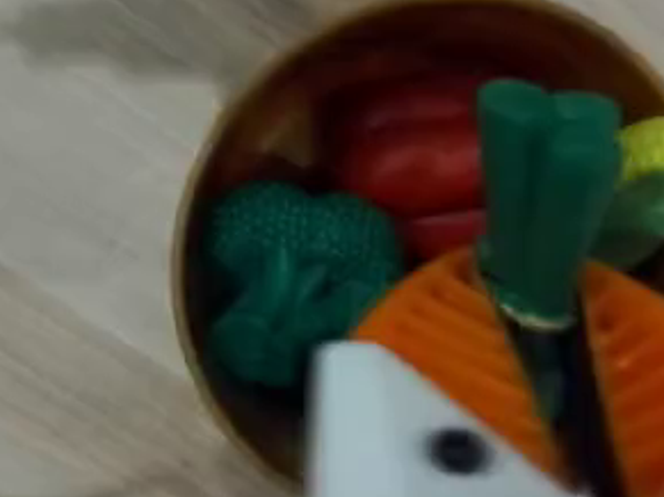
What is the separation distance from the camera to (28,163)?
0.28 m

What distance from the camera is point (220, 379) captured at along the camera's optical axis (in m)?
0.21

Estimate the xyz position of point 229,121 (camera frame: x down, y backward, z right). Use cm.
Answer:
(-3.0, -19.7, -2.4)

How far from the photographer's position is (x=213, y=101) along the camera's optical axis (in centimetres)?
28.8

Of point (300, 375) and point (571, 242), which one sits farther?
point (300, 375)

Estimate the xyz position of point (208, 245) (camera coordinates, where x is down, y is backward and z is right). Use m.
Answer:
(-0.001, -0.220, -0.033)

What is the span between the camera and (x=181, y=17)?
0.929 feet

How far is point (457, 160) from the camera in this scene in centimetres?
23.6

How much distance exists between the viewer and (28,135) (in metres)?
0.28

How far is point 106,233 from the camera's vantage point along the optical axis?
0.944 feet

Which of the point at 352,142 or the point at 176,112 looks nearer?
the point at 352,142

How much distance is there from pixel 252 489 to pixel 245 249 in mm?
126

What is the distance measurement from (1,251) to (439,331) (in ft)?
0.63

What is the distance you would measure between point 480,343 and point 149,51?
184 millimetres

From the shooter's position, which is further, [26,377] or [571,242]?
[26,377]

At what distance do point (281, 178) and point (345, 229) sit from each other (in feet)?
0.12

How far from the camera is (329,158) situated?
0.25 meters
